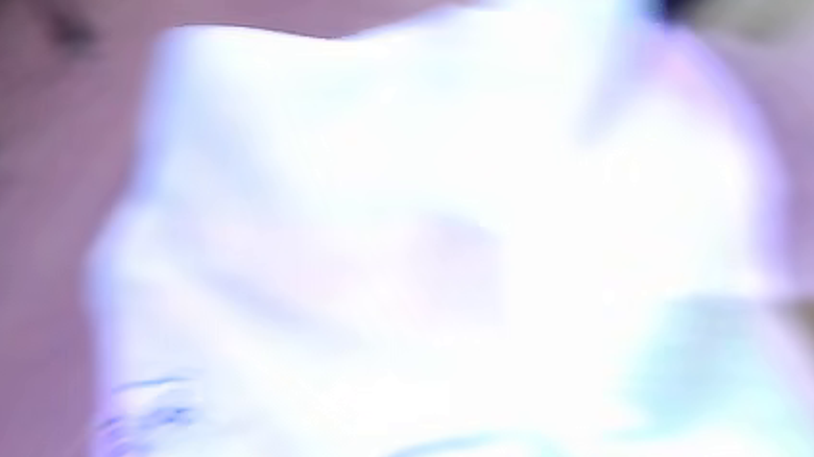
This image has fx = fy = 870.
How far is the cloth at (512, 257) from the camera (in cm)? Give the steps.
True size ≈ 28.2 cm
Endpoints: (99, 422), (770, 155)
Size in the image = sqrt((770 - 99)^2 + (422 - 155)^2) = 722 px
Depth = focal length * true size / size in the image = 870 * 28.2 / 722 = 34.0 cm
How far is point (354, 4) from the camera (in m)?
0.370
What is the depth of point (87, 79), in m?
0.457
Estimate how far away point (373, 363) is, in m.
0.316
